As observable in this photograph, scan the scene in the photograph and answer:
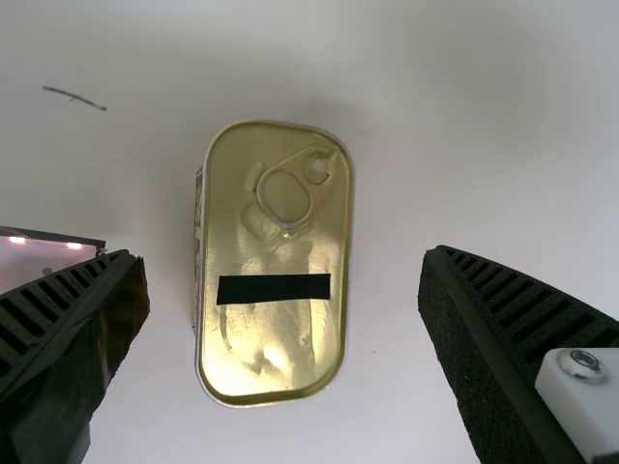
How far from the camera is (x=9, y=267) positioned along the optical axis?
0.470ft

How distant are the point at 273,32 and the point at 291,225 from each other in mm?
101

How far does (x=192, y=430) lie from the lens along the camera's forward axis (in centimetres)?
17.2

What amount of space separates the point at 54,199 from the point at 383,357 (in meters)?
0.174

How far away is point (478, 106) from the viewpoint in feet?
0.716

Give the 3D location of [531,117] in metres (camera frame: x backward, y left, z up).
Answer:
(-0.233, -0.138, 0.068)

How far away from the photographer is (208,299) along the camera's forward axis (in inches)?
4.85

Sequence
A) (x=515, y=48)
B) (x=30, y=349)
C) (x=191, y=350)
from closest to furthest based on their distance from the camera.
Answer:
(x=30, y=349)
(x=191, y=350)
(x=515, y=48)

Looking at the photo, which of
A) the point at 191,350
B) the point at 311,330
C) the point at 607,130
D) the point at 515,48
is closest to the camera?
the point at 311,330

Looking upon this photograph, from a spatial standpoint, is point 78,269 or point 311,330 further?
point 311,330

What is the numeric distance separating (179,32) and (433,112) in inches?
5.31

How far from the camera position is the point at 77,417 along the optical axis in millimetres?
77

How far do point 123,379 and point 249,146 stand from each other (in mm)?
115

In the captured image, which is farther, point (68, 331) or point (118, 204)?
point (118, 204)

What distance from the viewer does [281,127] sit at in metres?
0.126

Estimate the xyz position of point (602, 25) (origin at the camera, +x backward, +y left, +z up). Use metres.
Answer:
(-0.249, -0.195, 0.133)

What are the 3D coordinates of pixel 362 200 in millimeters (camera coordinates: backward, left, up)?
(-196, -27, 13)

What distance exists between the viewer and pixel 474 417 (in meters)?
0.079

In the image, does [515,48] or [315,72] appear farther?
[515,48]

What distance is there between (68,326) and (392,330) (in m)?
0.164

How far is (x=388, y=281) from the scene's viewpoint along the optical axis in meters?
0.204

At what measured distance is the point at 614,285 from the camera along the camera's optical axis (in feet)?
0.894

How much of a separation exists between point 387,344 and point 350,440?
0.180ft
